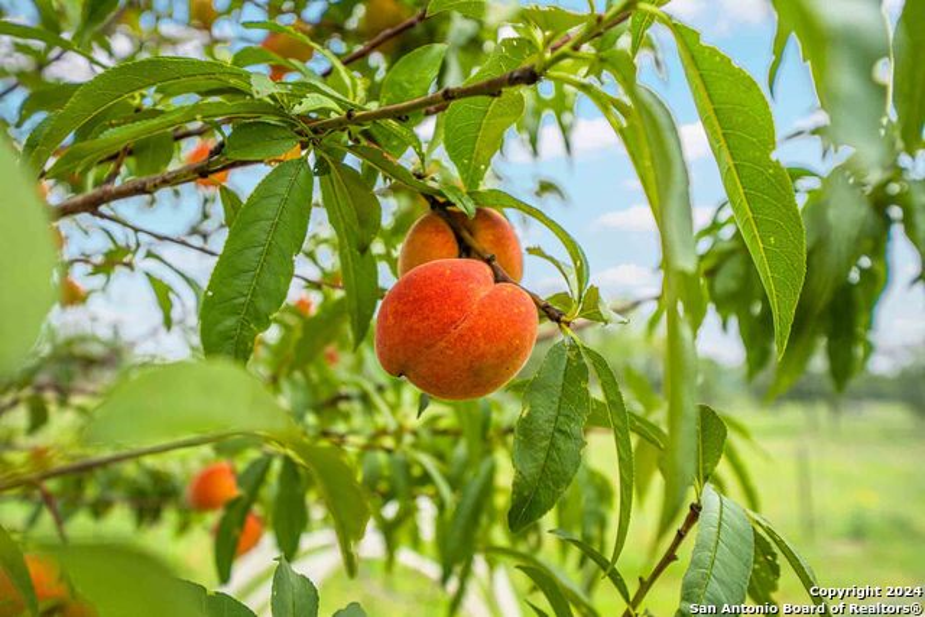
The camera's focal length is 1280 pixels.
The real width of the sunlit leaf near (x=256, y=262) is roughly 2.7cm.
The real width of the ripe peach near (x=455, y=330) is roughly 6.1cm.
The estimated length of the green leaf near (x=750, y=174) is 11.6cm.
